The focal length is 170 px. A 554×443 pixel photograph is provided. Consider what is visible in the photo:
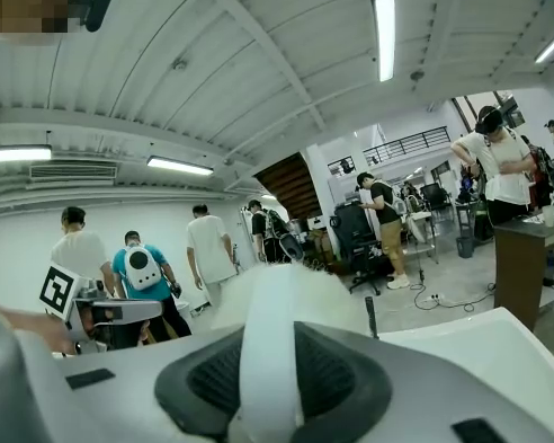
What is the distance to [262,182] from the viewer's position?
171.67 inches

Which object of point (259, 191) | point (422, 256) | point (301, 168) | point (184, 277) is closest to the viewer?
point (422, 256)

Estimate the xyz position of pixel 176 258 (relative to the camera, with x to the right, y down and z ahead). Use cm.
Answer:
(-202.9, 71.9, 309.5)

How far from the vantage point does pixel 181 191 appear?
130.46 inches

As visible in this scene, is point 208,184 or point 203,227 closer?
point 203,227

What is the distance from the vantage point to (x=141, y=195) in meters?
2.58

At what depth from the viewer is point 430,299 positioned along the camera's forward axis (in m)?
1.28

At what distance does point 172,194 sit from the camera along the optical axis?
122.75 inches

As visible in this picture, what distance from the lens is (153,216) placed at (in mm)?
2950

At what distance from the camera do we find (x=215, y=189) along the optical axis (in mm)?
4214

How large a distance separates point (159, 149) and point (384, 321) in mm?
3603

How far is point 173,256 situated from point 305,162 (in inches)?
137.70

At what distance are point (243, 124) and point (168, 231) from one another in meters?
2.47

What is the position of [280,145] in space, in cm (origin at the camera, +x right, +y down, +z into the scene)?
(7.6, -149.8, 327.5)

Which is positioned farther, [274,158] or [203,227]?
[274,158]

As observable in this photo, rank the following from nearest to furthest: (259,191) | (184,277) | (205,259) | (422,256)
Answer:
1. (205,259)
2. (422,256)
3. (184,277)
4. (259,191)

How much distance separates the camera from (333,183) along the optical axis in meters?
4.51

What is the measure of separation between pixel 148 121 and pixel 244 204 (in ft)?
12.49

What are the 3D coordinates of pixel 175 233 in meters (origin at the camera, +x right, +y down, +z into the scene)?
(-2.108, 0.229, 3.233)

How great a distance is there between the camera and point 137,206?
8.948ft

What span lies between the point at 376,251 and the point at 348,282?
790mm

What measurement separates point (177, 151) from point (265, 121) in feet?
4.89

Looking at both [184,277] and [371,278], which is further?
[184,277]
